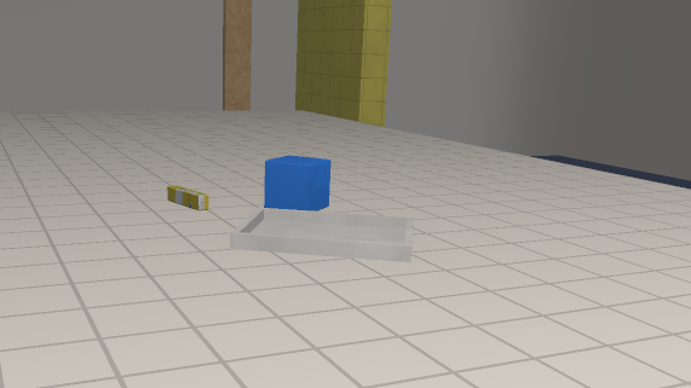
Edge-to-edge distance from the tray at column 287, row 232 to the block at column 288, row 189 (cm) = 3.7
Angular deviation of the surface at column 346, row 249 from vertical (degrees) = 0
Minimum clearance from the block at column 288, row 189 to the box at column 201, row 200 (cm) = 5.2
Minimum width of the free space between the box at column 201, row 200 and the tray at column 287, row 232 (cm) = 6.2
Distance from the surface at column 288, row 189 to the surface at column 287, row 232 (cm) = 9.5
